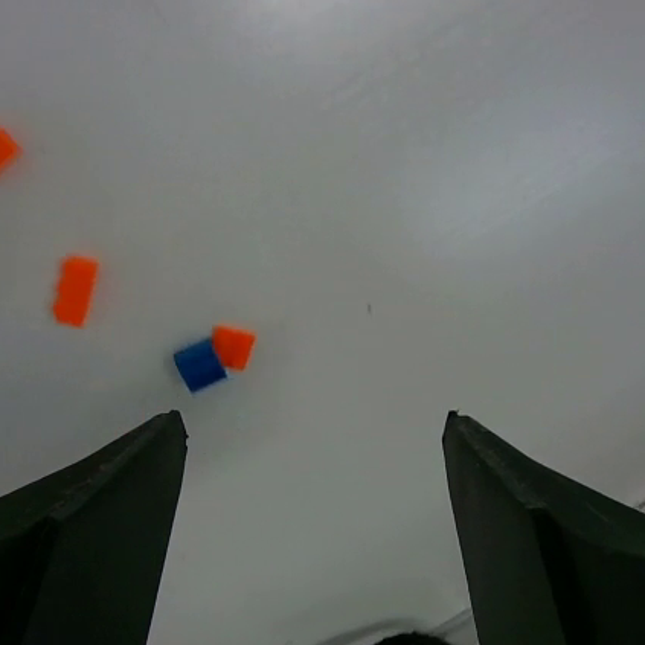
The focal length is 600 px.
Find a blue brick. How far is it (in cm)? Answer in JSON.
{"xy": [198, 366], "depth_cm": 23.6}
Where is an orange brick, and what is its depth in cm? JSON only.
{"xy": [234, 346], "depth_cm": 24.1}
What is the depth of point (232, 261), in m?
0.228
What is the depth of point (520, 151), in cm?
24.1
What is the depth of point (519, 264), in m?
0.262
